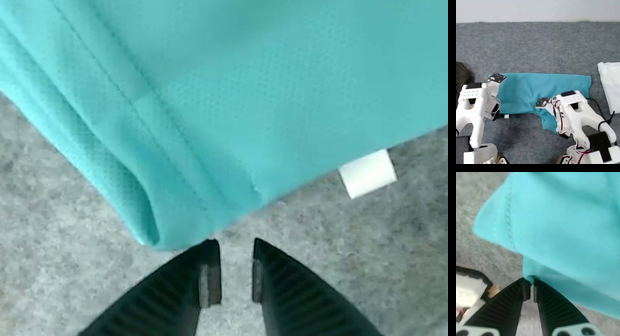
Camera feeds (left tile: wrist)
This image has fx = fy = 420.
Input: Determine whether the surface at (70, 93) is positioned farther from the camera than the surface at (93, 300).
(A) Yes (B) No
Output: (B) No
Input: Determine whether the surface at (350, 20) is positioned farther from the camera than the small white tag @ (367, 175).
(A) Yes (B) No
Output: (B) No
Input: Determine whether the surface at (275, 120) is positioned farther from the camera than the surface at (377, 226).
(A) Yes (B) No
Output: (B) No
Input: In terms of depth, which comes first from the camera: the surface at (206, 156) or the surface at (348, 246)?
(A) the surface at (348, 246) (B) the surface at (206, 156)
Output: (B) the surface at (206, 156)
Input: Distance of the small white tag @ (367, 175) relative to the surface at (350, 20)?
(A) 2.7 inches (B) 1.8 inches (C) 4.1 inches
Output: (B) 1.8 inches
